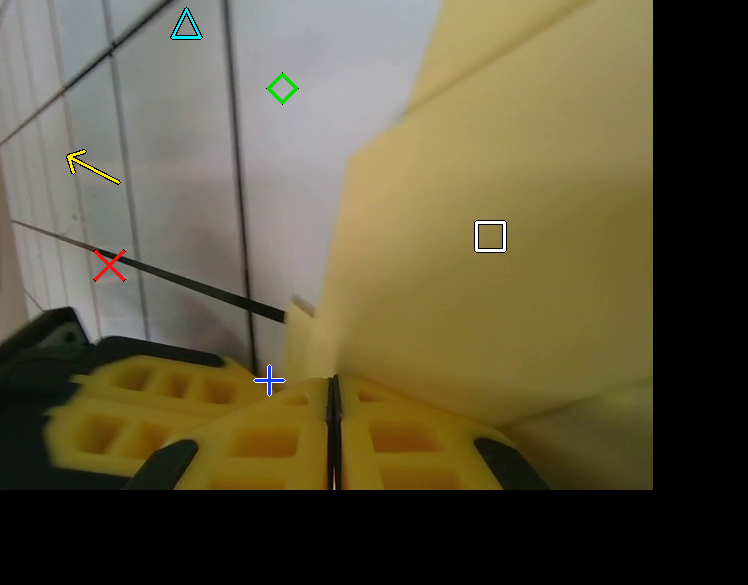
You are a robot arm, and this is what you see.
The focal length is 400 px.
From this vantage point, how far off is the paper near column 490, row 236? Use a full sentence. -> The paper near column 490, row 236 appears at a camera distance of 2.6 in.
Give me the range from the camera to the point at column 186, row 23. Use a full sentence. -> The z-distance from the camera to the point at column 186, row 23 is 5.1 in.
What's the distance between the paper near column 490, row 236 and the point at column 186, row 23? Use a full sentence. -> A straight line from the paper near column 490, row 236 to the point at column 186, row 23 would be 4.7 in long.
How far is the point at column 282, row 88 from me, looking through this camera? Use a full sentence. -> The camera's distance to the point at column 282, row 88 comes out to 3.9 in.
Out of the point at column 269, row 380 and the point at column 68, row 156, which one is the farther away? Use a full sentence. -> Between the point at column 269, row 380 and the point at column 68, row 156, the more distant from the lens is the point at column 68, row 156.
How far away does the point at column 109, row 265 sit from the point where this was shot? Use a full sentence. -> From where the picture was taken, the point at column 109, row 265 is about 9.3 in away.
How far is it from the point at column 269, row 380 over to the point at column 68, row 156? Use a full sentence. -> The distance of the point at column 269, row 380 from the point at column 68, row 156 is about 9.3 in.
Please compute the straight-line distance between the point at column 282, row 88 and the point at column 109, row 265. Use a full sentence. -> The vector from the point at column 282, row 88 to the point at column 109, row 265 has a length of 7.3 in.
